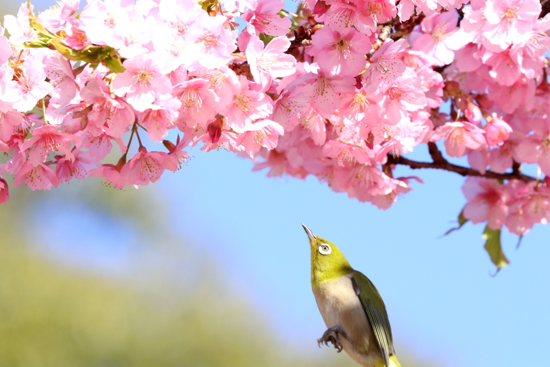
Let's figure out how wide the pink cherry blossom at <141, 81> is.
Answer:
2.8 cm
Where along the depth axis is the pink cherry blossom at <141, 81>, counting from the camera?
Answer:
42.9 cm
